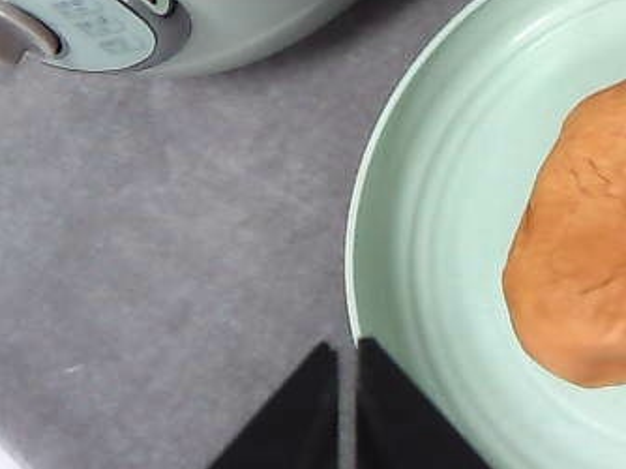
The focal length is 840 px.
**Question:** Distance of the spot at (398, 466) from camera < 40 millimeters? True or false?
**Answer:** false

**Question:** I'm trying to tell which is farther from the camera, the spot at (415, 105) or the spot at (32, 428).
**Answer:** the spot at (32, 428)

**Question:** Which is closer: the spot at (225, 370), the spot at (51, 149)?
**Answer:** the spot at (225, 370)

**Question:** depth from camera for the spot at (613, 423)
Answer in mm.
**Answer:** about 244 millimeters

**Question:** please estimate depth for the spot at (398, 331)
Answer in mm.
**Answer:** about 272 millimeters

